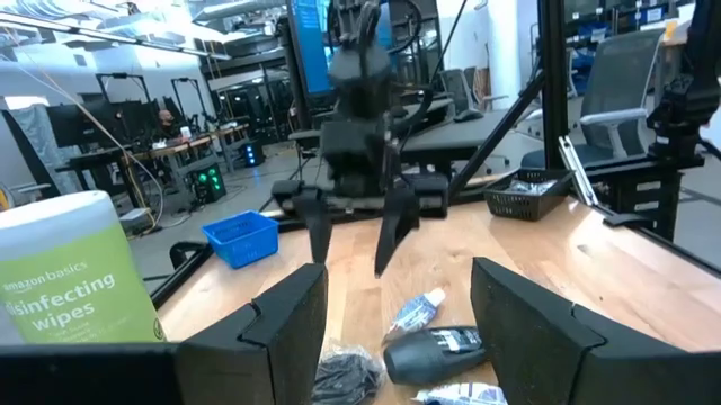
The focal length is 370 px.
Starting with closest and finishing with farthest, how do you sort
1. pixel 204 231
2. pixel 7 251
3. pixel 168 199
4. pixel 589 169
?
pixel 7 251 < pixel 204 231 < pixel 589 169 < pixel 168 199

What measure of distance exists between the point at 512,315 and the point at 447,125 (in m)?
1.480

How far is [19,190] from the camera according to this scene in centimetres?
317.3

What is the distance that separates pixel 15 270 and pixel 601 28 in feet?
19.317

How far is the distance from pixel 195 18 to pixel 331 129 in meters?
5.359

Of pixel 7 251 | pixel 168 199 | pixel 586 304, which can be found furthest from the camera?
pixel 168 199

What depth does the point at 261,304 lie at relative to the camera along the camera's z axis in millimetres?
75

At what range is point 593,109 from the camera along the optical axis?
1.942 m

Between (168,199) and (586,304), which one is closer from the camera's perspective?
(586,304)

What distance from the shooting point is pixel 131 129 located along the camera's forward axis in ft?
12.456

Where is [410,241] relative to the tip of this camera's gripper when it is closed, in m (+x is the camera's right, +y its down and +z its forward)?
(0.072, 0.042, 0.530)

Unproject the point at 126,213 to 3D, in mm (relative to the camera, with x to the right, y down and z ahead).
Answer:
(-2388, 67, 3646)

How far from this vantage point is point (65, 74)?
157.49 inches

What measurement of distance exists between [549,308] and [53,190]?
4367 mm

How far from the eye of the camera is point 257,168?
210.60 inches

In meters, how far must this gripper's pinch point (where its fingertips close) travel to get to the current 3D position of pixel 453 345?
0.257

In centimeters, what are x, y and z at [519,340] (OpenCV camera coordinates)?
(3.3, 2.9, 7.7)

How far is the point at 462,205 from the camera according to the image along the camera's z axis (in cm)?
75.7

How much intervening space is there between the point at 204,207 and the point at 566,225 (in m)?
3.929

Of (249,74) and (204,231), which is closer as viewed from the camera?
(204,231)

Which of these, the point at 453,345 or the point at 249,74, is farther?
the point at 249,74

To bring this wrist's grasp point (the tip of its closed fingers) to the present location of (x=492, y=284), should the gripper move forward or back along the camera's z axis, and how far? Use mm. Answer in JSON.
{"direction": "back", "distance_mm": 20}

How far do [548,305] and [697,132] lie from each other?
920mm

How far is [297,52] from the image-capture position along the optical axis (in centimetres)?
123.9

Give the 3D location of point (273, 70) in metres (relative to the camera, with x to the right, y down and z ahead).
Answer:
(-1.221, -1.841, 4.907)

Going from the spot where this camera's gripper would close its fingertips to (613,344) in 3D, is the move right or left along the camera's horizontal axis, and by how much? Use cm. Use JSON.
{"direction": "right", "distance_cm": 3.1}

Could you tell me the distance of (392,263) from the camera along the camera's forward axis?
1.879 ft
